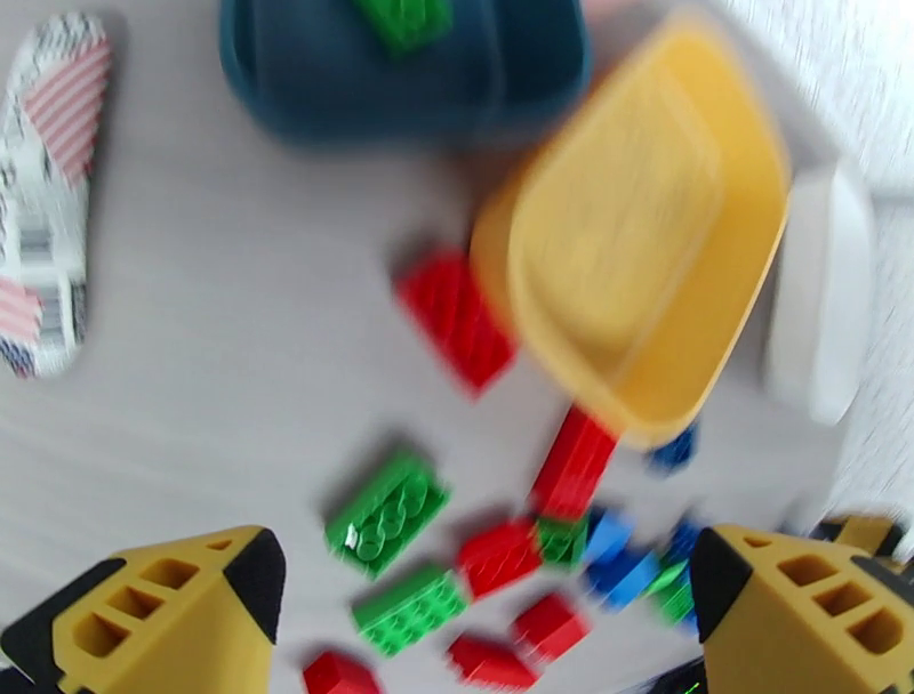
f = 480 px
(1) Which would a vertical shutter slit moving right-to-left across the frame expose first, the green lego at x=369, y=533 or the green brick at x=563, y=540?
Solution: the green brick
(2) To tow the yellow tray at x=623, y=251 further from the centre of the photo, which side of it should the rope be tied to, right or left?
Solution: right
(3) If the green brick at x=563, y=540 is towed to the right on screen, is it being pulled toward the green lego at x=369, y=533?
Solution: no
